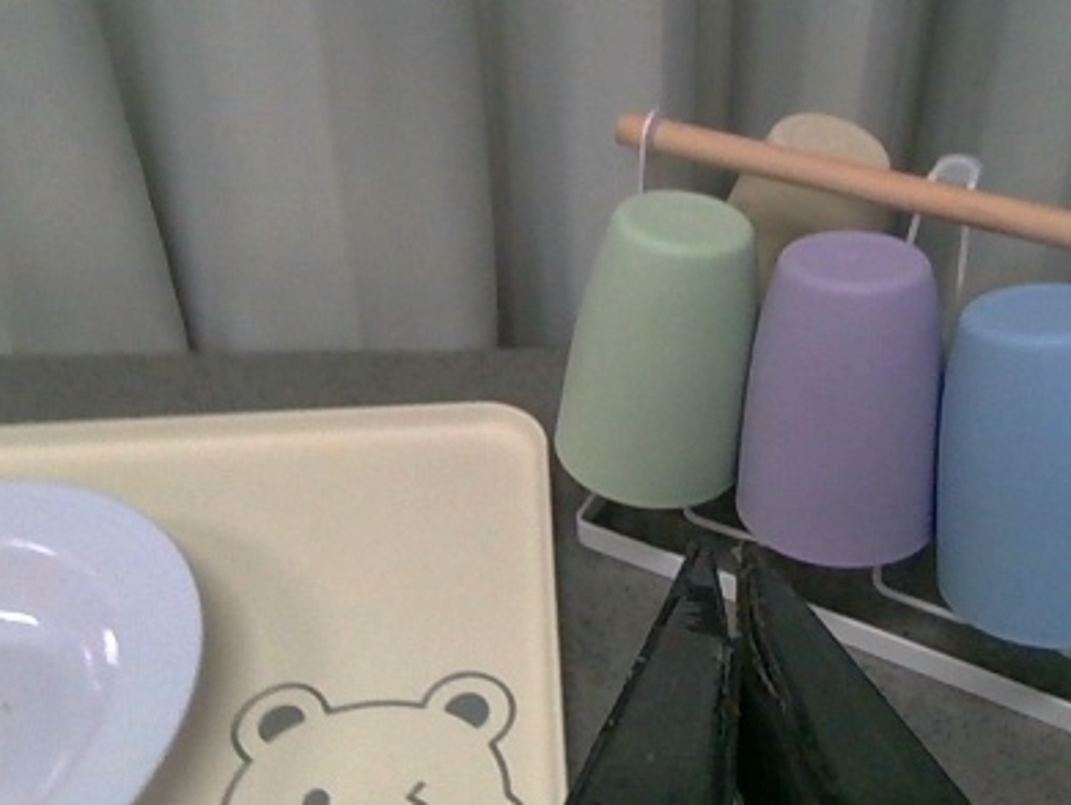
Question: Give me the width of the green cup @ (660, 353), please.
Answer: Roughly 2.7 inches.

Question: Estimate the camera's range to the green cup @ (660, 353).
Answer: Roughly 15.4 inches.

Question: How big is the green cup @ (660, 353) along its longest side?
Answer: Roughly 4.8 inches.

Question: Measure the green cup @ (660, 353) to the blue cup @ (1053, 460), straight line.
Answer: Roughly 5.3 inches.

Question: So how far away from us is the purple cup @ (841, 402) in this picture?
Answer: Roughly 14.4 inches.

